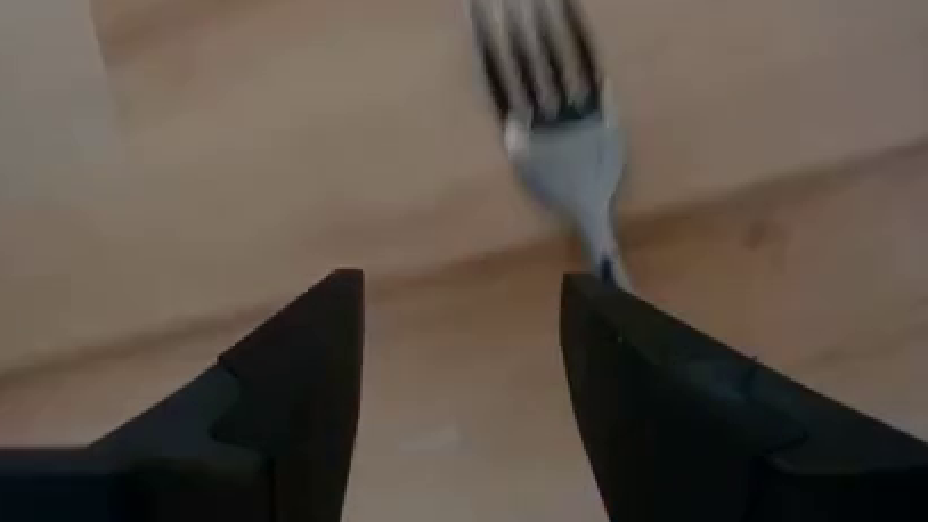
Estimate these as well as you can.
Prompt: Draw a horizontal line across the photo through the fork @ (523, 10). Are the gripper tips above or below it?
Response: The gripper tips appear below the fork @ (523, 10) in the photo.

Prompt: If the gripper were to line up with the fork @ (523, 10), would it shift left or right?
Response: It's right for the fork @ (523, 10).

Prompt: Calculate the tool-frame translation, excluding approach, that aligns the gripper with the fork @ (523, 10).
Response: Move 0.5 inches right and 1.5 inches up.

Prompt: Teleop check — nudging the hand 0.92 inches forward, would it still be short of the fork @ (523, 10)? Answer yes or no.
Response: yes

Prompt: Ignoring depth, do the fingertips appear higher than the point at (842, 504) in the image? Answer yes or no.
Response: Yes.

